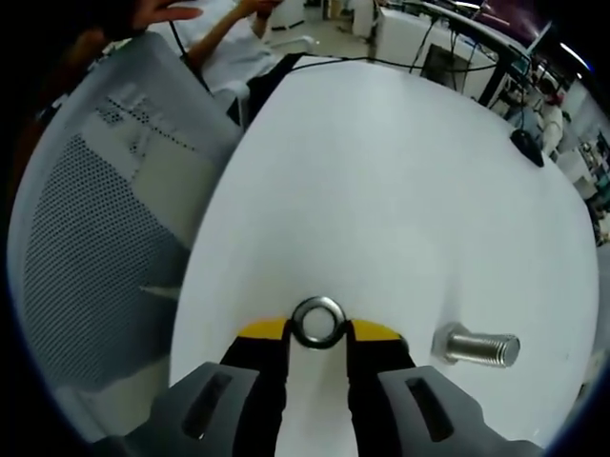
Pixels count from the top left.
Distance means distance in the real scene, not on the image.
What's the straight distance from pixel (238, 147) over to pixel (351, 66)? 24.6 centimeters.
i need the depth for pixel (238, 147) 17.9 centimeters.
Does the camera see the white table at pixel (380, 171) at a greater distance than the metal washer at pixel (317, 323)? (Y/N) Y.
what is distance of pixel (313, 192) to the camera 15.6 centimeters.
How far is the metal washer at pixel (317, 323) to the white table at pixel (380, 171)? 13.1 centimeters.
Say how far pixel (292, 237) is from pixel (334, 367). 9.6 centimeters.
As seen in the photo, which lies farther from the camera: pixel (280, 94) or pixel (334, 367)? Pixel (280, 94).
